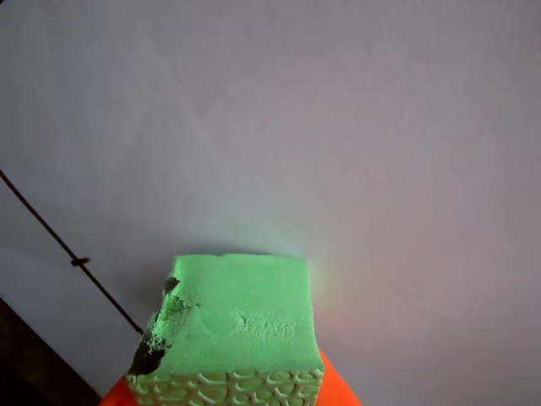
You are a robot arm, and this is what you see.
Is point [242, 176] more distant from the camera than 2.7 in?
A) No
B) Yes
B) Yes
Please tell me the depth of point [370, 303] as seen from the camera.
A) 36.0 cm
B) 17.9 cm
B) 17.9 cm
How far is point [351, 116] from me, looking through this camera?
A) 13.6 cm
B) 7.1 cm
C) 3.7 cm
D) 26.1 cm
A) 13.6 cm
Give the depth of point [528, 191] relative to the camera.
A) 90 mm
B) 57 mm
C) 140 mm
C) 140 mm
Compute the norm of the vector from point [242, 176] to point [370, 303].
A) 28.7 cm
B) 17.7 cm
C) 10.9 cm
C) 10.9 cm
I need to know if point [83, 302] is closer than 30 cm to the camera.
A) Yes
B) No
A) Yes
